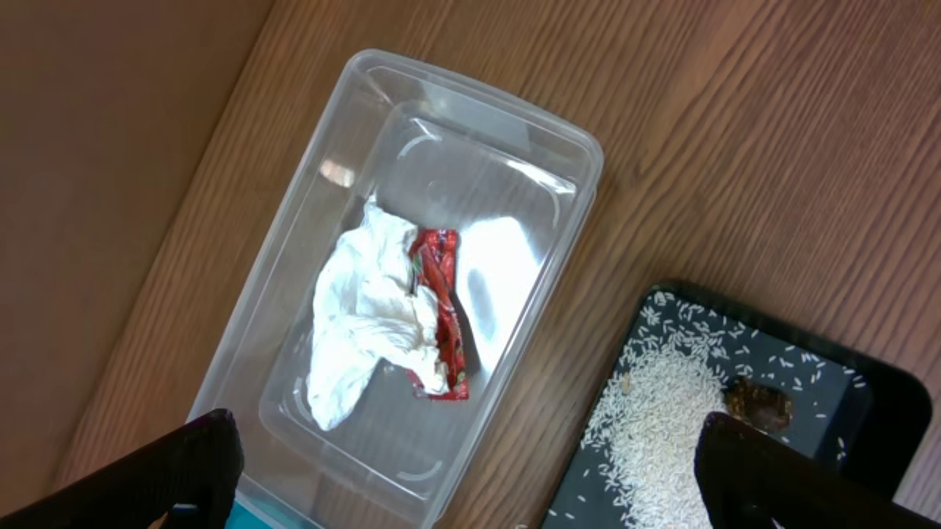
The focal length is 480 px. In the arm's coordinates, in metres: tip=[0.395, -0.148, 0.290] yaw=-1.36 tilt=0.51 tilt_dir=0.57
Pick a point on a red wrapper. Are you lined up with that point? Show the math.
Red wrapper: pixel (433, 252)
Spot straight below the gripper: (539, 322)
Error right in the picture ≈ -0.085 m
Error up in the picture ≈ 0.057 m
Picture right, in the arm's axes = (cos(yaw), sin(yaw)) = (cos(-1.36), sin(-1.36)) = (0.209, -0.978)
Picture up, in the arm's axes = (-sin(yaw), cos(yaw)) = (0.978, 0.209)
Move = error right * picture right + error up * picture up = -0.085 * (0.209, -0.978) + 0.057 * (0.978, 0.209) = (0.038, 0.095) m
Target = tip + move = (0.395, -0.148) + (0.038, 0.095) = (0.433, -0.053) m
Distance to move = sqrt(0.038^2 + 0.095^2) = 0.102 m
Lined up (within 0.02 m)? 0.102 >= 0.02, so no
